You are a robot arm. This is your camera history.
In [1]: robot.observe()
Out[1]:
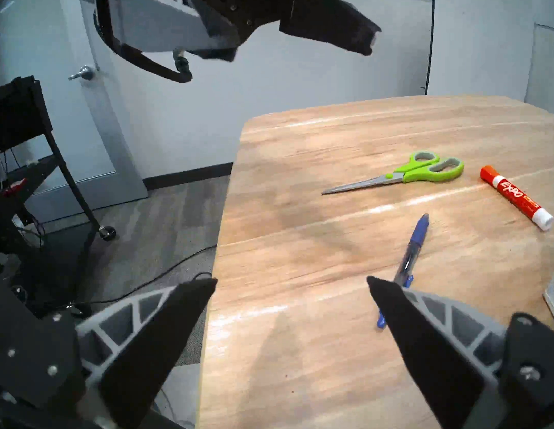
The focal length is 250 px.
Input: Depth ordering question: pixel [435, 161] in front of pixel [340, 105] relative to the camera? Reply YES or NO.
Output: YES.
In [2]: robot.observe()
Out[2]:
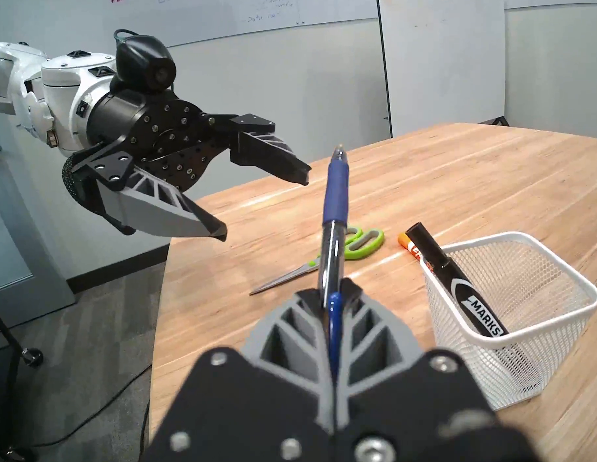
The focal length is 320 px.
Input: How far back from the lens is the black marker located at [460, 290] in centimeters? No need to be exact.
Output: 22
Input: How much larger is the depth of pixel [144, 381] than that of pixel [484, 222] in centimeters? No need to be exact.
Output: 83
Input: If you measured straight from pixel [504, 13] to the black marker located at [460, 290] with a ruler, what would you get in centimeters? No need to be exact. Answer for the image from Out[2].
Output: 301
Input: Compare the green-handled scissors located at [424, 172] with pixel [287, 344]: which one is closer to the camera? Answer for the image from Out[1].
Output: pixel [287, 344]
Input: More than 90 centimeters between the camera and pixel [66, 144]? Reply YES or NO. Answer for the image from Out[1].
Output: YES.
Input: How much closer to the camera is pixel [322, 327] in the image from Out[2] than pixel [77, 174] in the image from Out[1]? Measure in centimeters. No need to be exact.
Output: 166
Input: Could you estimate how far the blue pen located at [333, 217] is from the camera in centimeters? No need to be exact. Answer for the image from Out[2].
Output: 13
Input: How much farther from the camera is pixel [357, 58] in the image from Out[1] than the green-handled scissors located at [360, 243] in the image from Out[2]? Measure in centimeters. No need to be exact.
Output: 125
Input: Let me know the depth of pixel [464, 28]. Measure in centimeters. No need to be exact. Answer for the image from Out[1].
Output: 143
